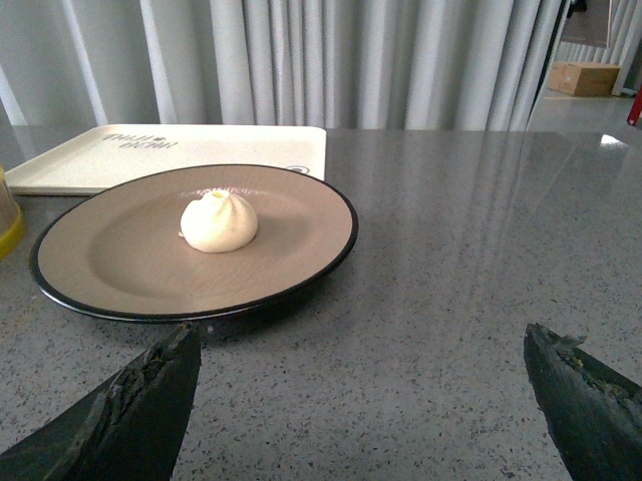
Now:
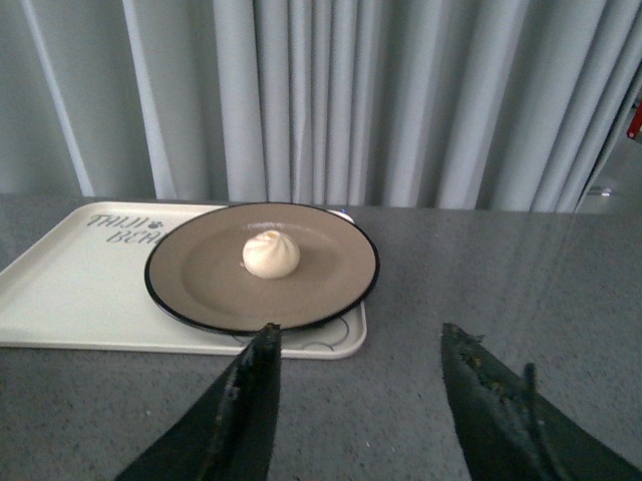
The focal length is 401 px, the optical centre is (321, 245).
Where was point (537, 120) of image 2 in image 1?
[483, 43]
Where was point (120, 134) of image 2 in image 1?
[130, 70]
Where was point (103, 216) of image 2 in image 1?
[116, 135]
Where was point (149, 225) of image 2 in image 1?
[154, 139]
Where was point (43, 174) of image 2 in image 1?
[65, 112]
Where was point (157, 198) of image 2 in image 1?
[161, 123]
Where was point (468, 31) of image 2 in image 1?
out of view
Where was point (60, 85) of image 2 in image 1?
[79, 22]
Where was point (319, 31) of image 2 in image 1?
out of view
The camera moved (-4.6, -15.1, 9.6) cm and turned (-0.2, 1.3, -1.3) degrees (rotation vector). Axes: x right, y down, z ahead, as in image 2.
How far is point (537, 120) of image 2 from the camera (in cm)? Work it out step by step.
Match in image 1: (483, 43)
Lens distortion: small
Corrected for the turn = (483, 43) rotated by (0.2, -1.3, 1.3) degrees = (477, 47)
Disparity in y = 47 − 120 = -73 px
Pixels from centre = 47 − 245 = -198 px
Depth = (focal length × move down − pixels from centre × move ahead) ÷ disparity = (401 × (-15.1) − (-198) × 9.6) ÷ (-73) = (-6055.1 − (-1900.8)) ÷ (-73) = -4154.3 ÷ (-73) = 56.9 cm
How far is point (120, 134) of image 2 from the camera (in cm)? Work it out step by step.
Match in image 1: (130, 70)
Lens distortion: small
Corrected for the turn = (130, 70) rotated by (0.2, -1.3, 1.3) degrees = (123, 62)
Disparity in y = 62 − 134 = -72 px
Pixels from centre = 62 − 245 = -183 px
Depth = (focal length × move down − pixels from centre × move ahead) ÷ disparity = (401 × (-15.1) − (-183) × 9.6) ÷ (-72) = (-6055.1 − (-1756.8)) ÷ (-72) = -4298.3 ÷ (-72) = 59.7 cm
